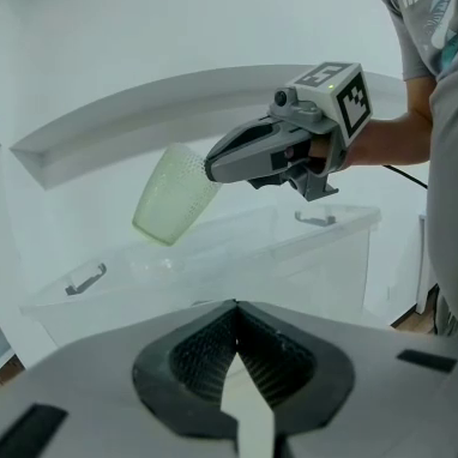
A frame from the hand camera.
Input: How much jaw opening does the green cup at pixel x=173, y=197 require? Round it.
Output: I'd put it at 3 in.
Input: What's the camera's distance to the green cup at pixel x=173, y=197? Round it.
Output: 7 in, roughly.
